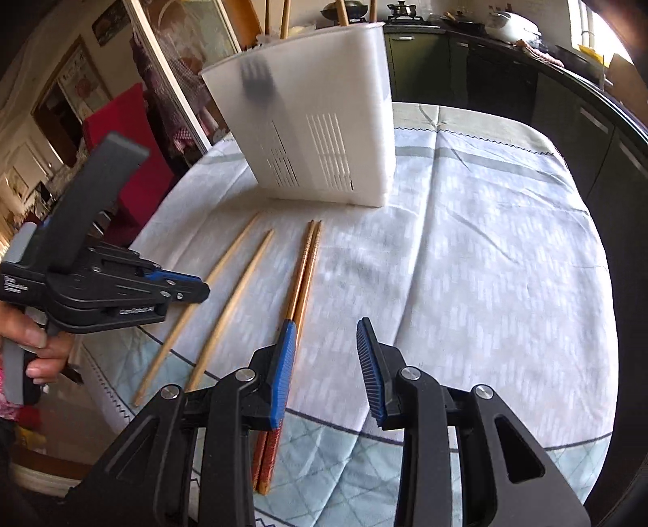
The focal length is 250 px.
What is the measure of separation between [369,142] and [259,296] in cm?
14.7

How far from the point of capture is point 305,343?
0.554 feet

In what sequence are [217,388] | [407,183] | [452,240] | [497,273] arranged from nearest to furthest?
1. [217,388]
2. [497,273]
3. [452,240]
4. [407,183]

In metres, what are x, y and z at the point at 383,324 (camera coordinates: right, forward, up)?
(0.042, 0.163, -0.039)

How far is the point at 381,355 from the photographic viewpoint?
90mm

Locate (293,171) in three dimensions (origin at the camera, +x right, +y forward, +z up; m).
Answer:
(-0.026, 0.215, 0.087)

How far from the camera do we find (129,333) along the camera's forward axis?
0.694ft

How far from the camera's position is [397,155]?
25.8 cm

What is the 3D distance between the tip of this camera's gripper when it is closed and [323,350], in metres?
0.039

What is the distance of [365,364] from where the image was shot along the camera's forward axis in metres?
0.096

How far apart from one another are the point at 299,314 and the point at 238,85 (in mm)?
180

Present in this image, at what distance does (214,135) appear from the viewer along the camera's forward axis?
2.943 ft

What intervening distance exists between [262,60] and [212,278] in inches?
7.50

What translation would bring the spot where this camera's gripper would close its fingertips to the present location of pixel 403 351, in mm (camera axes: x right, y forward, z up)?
(52, 20, -18)

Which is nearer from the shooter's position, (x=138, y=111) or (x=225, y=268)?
(x=225, y=268)

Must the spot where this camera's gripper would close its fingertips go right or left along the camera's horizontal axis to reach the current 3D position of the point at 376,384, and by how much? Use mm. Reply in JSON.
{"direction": "right", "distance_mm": 18}

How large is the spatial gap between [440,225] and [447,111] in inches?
10.35

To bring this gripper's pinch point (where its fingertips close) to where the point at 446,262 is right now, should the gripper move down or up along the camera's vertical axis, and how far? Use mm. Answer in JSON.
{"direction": "up", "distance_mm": 40}

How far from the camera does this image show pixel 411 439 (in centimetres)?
5.1

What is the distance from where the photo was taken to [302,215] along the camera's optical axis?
0.238 m

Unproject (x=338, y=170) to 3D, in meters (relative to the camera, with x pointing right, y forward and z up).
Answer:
(0.014, 0.196, 0.080)

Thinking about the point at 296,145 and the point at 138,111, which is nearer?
the point at 296,145

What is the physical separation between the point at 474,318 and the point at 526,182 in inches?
7.30

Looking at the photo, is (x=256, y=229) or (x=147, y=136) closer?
(x=256, y=229)

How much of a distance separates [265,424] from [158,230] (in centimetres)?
33.8

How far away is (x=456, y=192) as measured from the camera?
0.687 feet

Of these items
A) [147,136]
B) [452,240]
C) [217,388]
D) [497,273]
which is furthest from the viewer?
[147,136]
